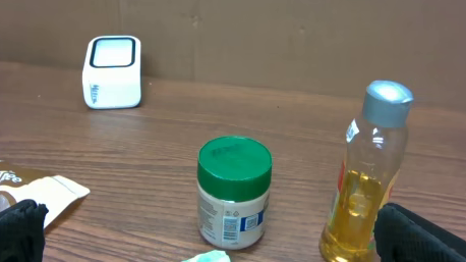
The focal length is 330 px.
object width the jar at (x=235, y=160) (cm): 6.0
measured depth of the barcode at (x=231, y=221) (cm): 28.0
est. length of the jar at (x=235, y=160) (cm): 9.9
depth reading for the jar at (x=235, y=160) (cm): 28.4
